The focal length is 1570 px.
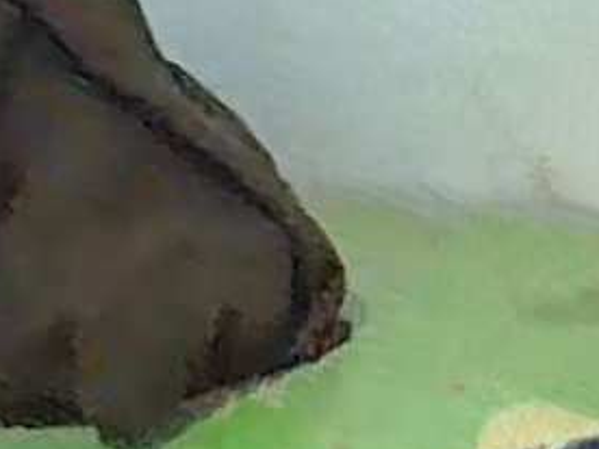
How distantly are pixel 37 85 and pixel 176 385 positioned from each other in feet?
0.976

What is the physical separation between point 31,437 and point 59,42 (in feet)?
1.197

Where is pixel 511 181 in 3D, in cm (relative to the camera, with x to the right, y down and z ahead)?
(23.3, -4.8, 173.2)

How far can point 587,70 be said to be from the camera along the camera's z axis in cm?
168.7

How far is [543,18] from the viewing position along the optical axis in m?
1.673

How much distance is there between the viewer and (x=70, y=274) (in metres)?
1.312

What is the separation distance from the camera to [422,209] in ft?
5.701

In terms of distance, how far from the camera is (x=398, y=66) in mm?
1704

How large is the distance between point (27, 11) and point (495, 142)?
0.576 m

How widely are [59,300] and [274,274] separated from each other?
191 mm

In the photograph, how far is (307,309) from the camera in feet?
4.556

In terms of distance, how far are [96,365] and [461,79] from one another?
605 millimetres

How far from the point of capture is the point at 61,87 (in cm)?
139.5

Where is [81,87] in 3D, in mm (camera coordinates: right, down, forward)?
(-197, -123, 1406)

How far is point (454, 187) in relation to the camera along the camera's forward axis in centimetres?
174.1

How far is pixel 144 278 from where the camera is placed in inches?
52.39

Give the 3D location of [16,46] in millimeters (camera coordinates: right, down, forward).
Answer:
(-250, -157, 1374)
